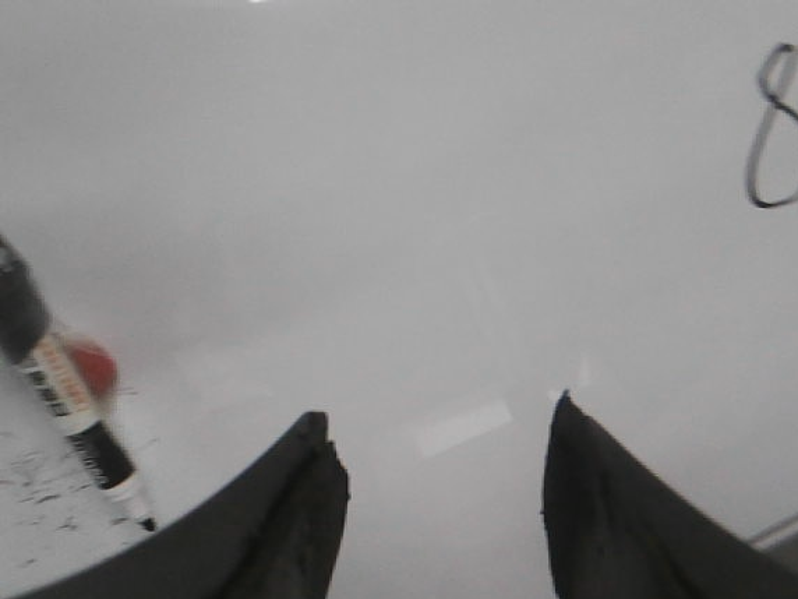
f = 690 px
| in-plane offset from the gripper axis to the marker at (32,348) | Left by 15 cm and down by 3 cm |
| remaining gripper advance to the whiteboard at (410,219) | 20 cm |
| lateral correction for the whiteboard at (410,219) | Left |
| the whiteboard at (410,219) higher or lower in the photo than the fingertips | Higher |
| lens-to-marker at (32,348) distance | 25 cm |
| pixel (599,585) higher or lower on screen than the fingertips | Lower |
